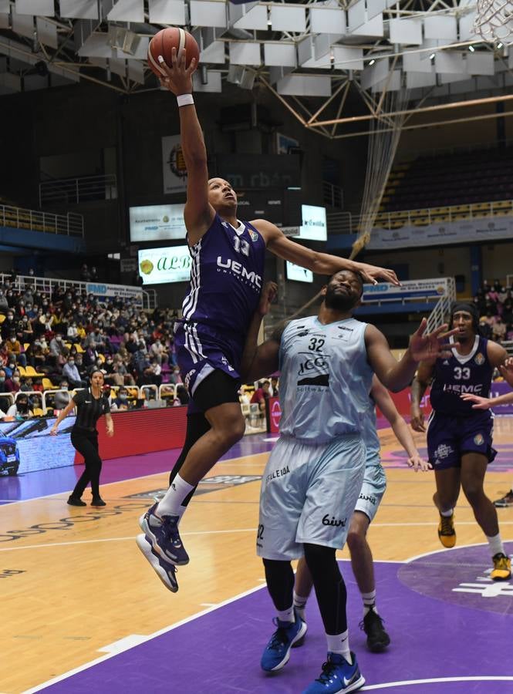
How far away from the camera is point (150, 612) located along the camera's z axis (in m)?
6.26

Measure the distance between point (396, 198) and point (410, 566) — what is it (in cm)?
3402

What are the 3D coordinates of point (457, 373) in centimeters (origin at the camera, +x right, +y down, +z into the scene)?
(157, 21, 685)

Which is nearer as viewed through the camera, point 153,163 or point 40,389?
point 40,389

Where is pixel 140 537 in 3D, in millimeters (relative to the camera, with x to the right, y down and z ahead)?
(-602, 983, 4527)

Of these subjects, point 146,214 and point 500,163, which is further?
point 500,163

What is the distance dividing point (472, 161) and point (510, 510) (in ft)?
106

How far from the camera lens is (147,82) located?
33.5m

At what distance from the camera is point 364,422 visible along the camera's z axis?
17.1 feet

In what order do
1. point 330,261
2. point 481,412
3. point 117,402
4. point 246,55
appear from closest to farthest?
1. point 330,261
2. point 481,412
3. point 117,402
4. point 246,55

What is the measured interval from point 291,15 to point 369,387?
20796 millimetres

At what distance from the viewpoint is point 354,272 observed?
4.79 meters

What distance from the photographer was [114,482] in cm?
1430

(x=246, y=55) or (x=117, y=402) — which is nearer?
(x=117, y=402)

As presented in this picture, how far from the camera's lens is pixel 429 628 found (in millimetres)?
5578

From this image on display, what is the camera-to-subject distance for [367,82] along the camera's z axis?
27.7 meters

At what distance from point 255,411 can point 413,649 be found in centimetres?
1822

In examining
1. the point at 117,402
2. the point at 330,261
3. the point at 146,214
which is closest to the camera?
the point at 330,261

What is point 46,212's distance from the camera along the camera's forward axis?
3494 centimetres

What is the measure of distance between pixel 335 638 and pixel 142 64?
26502 millimetres

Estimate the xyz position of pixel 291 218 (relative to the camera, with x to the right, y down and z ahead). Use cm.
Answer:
(125, -453, 3092)

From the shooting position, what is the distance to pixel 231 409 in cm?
444

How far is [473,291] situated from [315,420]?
119 feet
